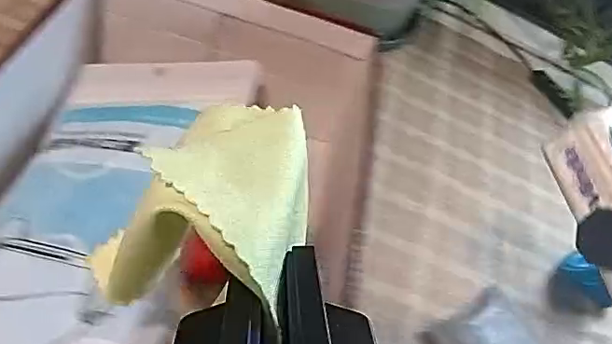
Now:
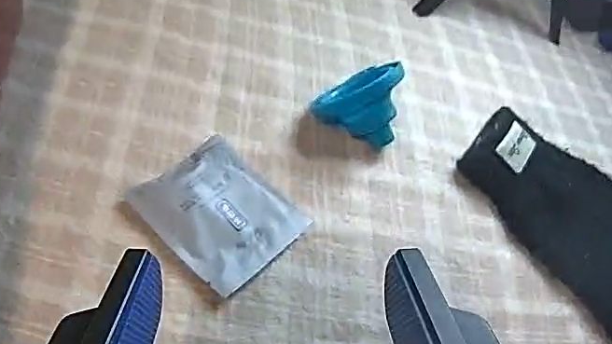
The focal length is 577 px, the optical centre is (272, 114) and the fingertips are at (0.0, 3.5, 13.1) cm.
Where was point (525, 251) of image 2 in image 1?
out of view
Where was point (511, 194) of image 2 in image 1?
out of view
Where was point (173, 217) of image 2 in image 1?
out of view
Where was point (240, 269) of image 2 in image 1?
out of view
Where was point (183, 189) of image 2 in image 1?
[474, 329]
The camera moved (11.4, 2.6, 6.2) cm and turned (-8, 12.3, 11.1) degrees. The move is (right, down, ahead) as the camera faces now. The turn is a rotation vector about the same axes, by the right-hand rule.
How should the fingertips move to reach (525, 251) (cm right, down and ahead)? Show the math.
Same point in image 1: out of view, so can't triangulate
Estimated depth ≈ 33.6 cm
Right of the camera ≈ 16.2 cm
Down from the camera ≈ 8.7 cm
Offset = (right, down, depth) - fingertips = (16.2, 8.7, 33.6) - (0.0, 3.5, 13.1) = (16.2, 5.2, 20.5) cm
Between the fingers? no
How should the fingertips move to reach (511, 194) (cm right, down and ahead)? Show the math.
Same point in image 1: out of view, so can't triangulate
Estimated depth ≈ 34.8 cm
Right of the camera ≈ 15.5 cm
Down from the camera ≈ 5.2 cm
Offset = (right, down, depth) - fingertips = (15.5, 5.2, 34.8) - (0.0, 3.5, 13.1) = (15.5, 1.7, 21.7) cm
Between the fingers? no
